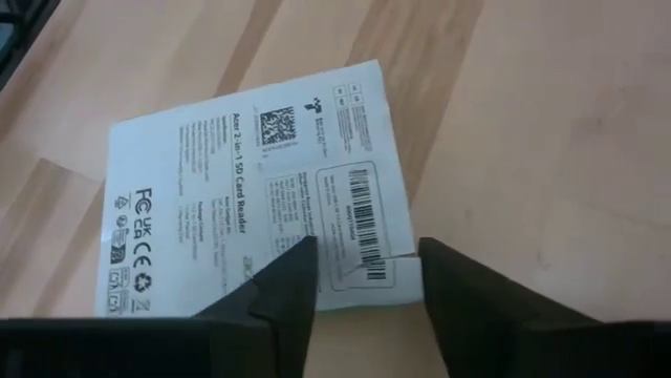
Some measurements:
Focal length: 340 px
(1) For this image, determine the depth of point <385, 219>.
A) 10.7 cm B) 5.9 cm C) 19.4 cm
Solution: A
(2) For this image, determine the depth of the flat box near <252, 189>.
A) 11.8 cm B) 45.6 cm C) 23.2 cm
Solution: A
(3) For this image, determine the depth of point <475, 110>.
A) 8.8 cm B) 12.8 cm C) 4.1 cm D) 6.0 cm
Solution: B
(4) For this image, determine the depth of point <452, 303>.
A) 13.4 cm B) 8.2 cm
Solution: B
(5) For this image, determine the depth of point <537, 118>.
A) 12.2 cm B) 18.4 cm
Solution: A
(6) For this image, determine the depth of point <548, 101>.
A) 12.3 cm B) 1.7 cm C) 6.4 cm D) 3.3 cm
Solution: A
